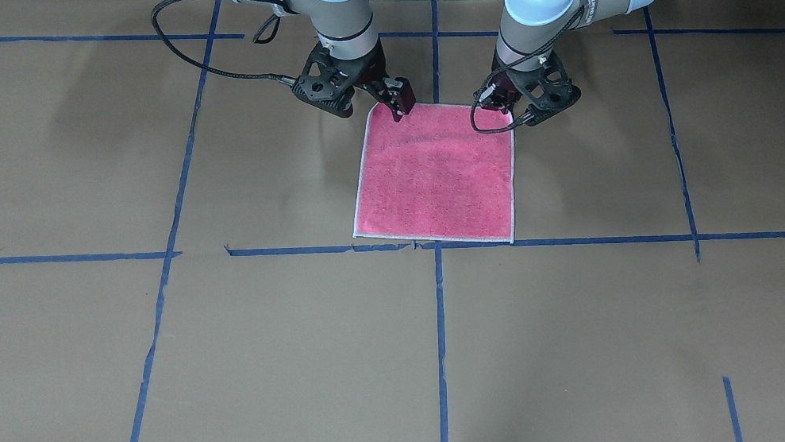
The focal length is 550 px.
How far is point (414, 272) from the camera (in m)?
0.815
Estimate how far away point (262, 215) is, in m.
0.842
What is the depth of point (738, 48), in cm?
101.4
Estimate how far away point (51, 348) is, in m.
0.751
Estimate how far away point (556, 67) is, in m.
0.746
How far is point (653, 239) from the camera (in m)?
0.849
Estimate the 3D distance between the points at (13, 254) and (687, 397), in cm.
98.4
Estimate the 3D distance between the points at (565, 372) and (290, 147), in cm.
54.5
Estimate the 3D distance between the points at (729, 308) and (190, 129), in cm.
88.2
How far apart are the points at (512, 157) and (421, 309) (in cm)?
28.2
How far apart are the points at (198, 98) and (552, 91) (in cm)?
59.4
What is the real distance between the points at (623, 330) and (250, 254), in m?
0.556
